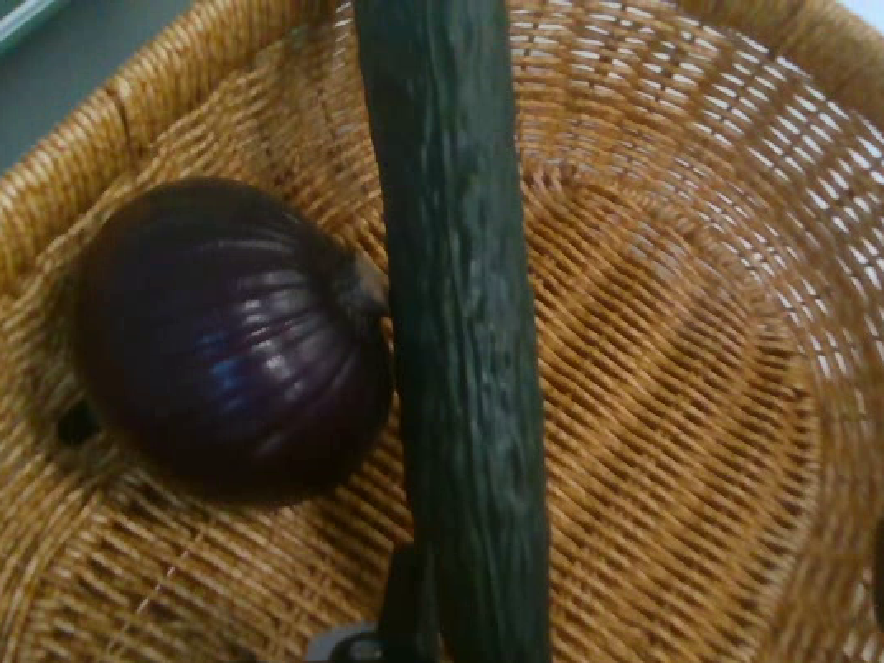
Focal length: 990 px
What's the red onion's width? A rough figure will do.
0.08 m
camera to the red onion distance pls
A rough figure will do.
0.22 m
